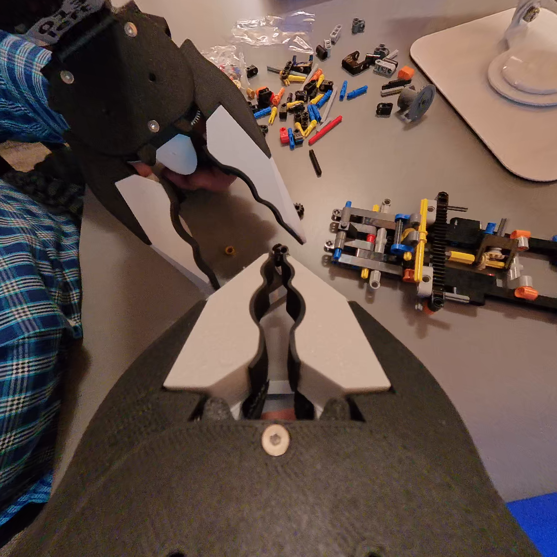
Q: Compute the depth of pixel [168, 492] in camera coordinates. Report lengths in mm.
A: 42 millimeters.
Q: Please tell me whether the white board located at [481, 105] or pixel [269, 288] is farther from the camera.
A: The white board located at [481, 105].
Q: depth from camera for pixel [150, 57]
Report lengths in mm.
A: 123 millimeters.
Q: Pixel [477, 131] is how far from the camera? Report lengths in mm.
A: 225 millimeters.
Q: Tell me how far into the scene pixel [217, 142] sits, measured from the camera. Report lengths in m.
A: 0.143 meters.
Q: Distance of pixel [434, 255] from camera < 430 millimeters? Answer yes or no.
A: Yes.
